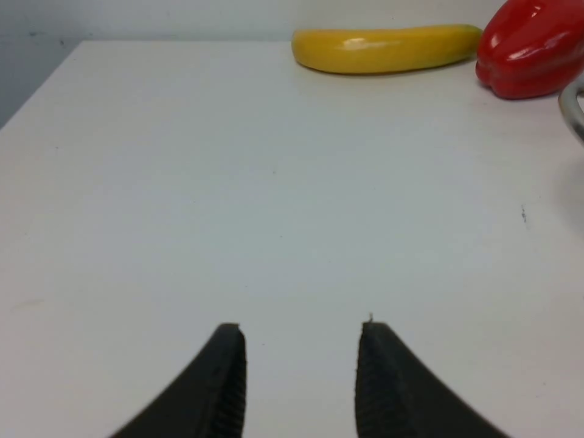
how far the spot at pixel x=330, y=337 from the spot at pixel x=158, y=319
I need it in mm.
Around 90 mm.
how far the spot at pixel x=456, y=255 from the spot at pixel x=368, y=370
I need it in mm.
Around 231 mm.
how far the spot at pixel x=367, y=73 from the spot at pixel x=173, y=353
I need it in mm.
Around 318 mm.
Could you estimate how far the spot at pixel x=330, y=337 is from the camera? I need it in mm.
Around 275 mm.
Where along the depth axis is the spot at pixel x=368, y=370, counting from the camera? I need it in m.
Around 0.102 m.
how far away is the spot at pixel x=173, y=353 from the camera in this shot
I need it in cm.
Around 26.9 cm.
